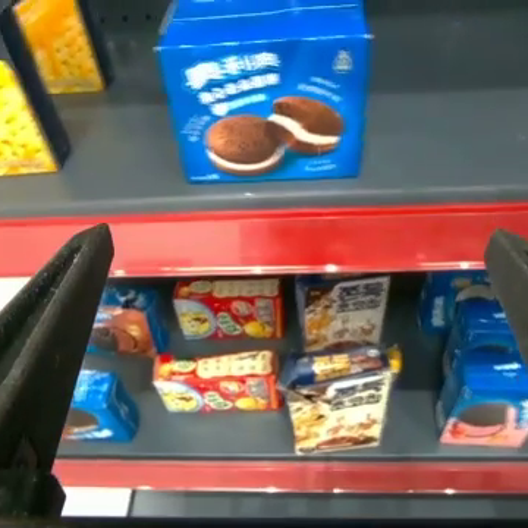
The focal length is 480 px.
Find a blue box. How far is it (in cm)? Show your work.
Position in the image: (263, 59)
Edges: (166, 90), (365, 90)
Apparent span = 365 - 166 = 199 px
True span ≈ 11.2 cm
Depth = focal length * true span / apparent span = 480 * 11.2 / 199 = 27.0 cm
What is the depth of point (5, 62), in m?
0.293
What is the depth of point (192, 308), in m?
0.702
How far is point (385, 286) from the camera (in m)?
0.617
